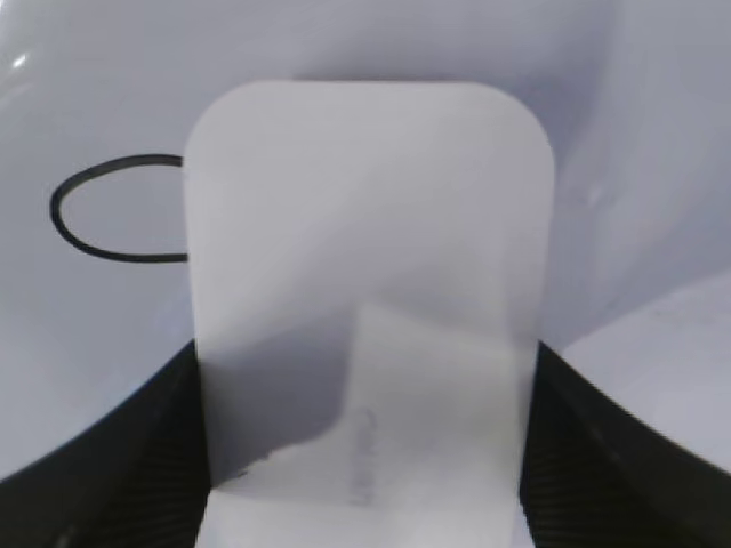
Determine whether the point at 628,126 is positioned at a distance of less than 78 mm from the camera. No
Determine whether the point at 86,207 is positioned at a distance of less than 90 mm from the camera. No
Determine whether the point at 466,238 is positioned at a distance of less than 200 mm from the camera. Yes
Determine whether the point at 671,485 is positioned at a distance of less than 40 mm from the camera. No
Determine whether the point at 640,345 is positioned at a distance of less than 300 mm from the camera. Yes
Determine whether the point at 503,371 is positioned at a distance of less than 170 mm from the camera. Yes
